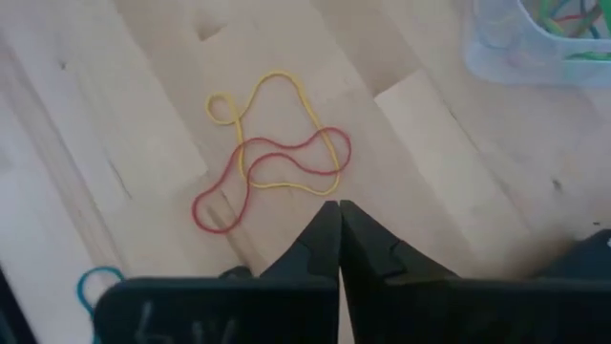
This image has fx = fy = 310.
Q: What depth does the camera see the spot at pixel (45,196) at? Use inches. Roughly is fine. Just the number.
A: 10
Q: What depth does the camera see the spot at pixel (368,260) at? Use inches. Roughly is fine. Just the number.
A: 3
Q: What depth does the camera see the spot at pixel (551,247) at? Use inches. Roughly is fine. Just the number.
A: 9
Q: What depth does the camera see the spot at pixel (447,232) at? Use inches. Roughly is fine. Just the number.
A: 9
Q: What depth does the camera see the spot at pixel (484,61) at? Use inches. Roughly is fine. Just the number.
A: 10
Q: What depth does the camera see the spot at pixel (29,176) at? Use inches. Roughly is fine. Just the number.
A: 10
